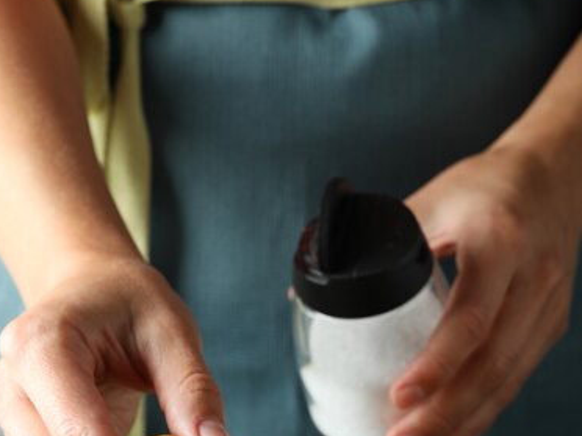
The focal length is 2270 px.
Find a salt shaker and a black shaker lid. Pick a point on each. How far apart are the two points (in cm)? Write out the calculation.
Salt shaker: at (360, 310), depth ≈ 80.5 cm
Black shaker lid: at (360, 255), depth ≈ 80.2 cm
Offset across the image ≈ 1.9 cm
Depth offset = 80.5 − 80.2 = 0.3 cm
Total distance = √(offset across the image² + depth offset²) = √(1.9² + 0.3²) = 1.9 cm
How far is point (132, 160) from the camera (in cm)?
92.5
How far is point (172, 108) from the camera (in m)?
0.925
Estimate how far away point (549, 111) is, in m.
0.909
